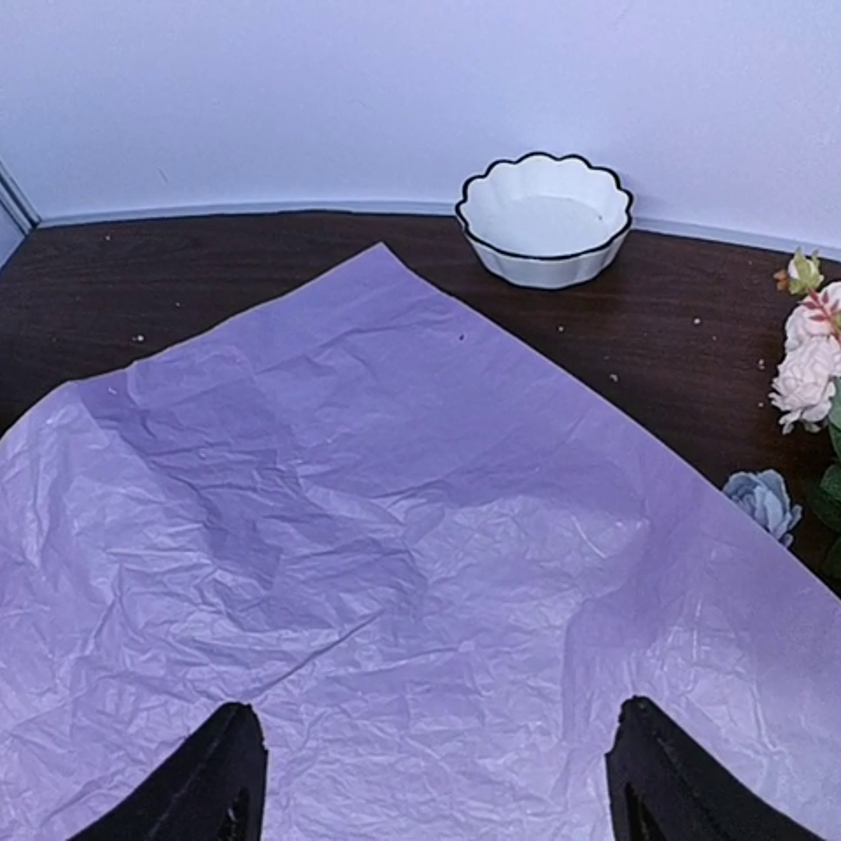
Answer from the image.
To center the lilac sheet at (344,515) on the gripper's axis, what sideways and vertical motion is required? Left: 5.4 centimetres, down: 11.9 centimetres.
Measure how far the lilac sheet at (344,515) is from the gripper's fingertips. ~28.5 centimetres.
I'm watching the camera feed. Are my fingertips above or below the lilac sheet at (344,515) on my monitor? Below.
